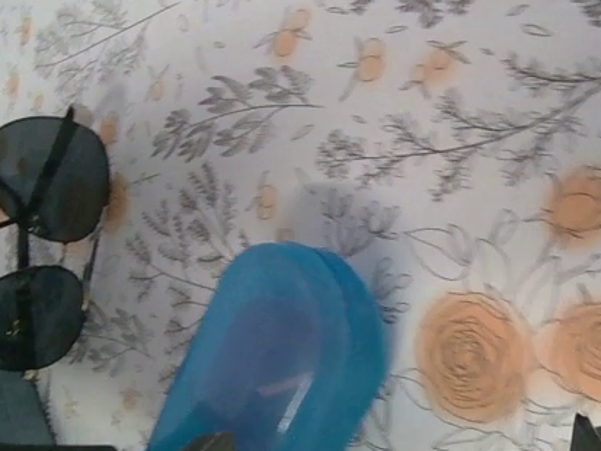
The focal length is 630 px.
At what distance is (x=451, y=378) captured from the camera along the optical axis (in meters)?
0.184

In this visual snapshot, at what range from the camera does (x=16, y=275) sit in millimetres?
331

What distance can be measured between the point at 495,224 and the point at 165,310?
0.172 m

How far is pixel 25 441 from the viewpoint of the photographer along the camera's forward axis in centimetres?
35.6

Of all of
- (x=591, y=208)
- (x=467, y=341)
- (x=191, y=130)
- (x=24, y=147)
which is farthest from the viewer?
(x=24, y=147)

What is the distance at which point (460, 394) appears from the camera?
0.181m

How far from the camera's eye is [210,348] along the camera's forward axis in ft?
0.696

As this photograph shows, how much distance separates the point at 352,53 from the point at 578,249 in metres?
0.109

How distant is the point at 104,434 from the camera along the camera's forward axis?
0.329 metres

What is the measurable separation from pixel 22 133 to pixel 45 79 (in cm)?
9.6

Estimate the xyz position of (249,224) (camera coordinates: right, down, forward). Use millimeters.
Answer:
(-19, 0, 259)

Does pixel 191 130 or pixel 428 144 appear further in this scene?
pixel 191 130

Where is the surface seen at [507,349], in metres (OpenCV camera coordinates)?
(0.059, 0.036, 0.171)

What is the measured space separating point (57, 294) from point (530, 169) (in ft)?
0.853

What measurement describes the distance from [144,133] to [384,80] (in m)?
0.149

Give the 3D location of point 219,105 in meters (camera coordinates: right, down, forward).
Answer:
(-0.033, -0.051, 0.279)

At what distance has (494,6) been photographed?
183 mm

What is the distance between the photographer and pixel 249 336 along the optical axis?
201 millimetres

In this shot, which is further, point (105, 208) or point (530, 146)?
point (105, 208)

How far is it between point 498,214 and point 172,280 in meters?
0.167

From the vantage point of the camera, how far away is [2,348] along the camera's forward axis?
342 mm

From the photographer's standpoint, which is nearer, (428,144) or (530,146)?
(530,146)

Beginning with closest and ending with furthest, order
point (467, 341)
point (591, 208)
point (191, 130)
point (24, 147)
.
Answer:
1. point (591, 208)
2. point (467, 341)
3. point (191, 130)
4. point (24, 147)
